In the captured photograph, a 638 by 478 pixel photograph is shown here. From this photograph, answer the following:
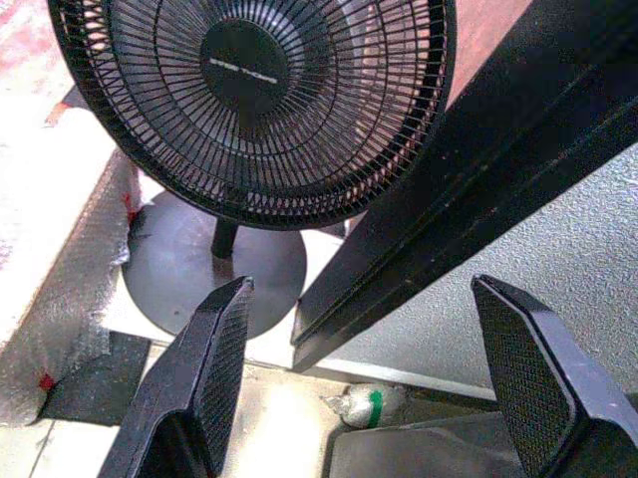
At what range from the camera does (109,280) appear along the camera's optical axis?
0.642m

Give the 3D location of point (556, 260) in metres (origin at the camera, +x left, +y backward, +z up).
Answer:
(-0.187, -0.317, -0.021)

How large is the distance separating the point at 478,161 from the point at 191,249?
582 mm

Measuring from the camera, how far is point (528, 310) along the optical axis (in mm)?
86

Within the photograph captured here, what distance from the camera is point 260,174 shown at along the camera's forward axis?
0.431m

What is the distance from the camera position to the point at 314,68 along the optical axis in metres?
0.345

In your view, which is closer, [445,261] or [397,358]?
[445,261]

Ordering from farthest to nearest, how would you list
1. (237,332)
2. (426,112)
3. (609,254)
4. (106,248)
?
(106,248) > (426,112) > (609,254) > (237,332)

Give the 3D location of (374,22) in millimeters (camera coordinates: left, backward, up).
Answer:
(-43, -317, 166)

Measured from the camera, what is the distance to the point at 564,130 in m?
0.245

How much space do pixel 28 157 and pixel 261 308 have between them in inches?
17.10

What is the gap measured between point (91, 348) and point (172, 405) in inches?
26.01

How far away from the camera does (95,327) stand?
621 mm

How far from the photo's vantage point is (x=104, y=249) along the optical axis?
595 millimetres

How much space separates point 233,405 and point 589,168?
0.802ft

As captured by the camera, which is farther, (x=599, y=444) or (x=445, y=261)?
(x=445, y=261)

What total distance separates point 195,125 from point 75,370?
1.515 ft

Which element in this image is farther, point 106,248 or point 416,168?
point 106,248

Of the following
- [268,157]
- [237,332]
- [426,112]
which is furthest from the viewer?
[268,157]

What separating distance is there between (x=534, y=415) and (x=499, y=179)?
0.247m

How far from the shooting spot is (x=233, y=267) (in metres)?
0.774

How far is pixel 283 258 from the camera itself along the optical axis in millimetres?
822

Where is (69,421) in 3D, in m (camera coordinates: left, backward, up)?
(0.383, -0.617, -0.289)
